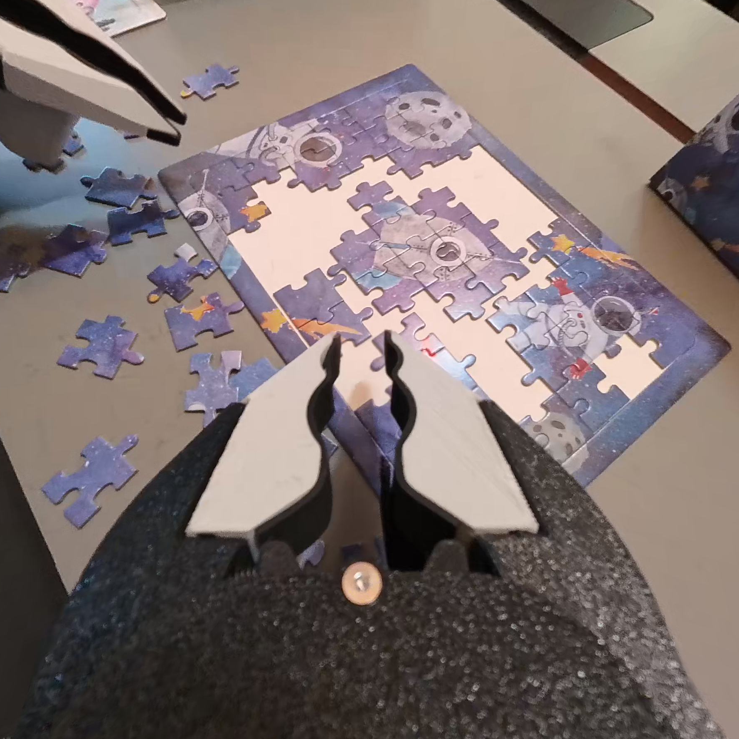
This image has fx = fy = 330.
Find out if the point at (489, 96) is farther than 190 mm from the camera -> Yes.
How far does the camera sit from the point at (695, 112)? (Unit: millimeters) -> 267
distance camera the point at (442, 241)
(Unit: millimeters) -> 212
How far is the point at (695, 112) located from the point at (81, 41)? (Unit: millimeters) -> 411
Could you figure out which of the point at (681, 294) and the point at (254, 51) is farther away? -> point at (254, 51)
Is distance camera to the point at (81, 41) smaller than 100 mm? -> No.
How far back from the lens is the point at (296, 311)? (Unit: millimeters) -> 190
